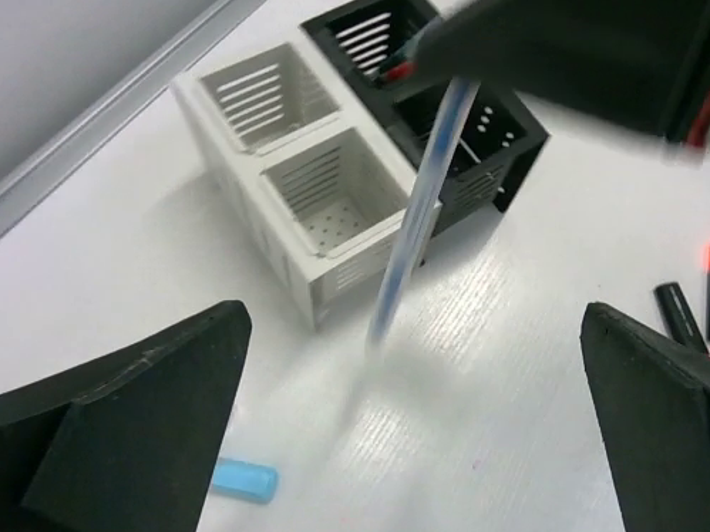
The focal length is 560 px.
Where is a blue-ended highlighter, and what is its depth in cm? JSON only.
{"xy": [251, 482], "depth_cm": 40.3}
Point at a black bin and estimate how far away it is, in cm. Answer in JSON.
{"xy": [362, 32], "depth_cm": 47.1}
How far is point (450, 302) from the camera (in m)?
0.497
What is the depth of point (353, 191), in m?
0.480
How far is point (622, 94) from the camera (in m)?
0.169
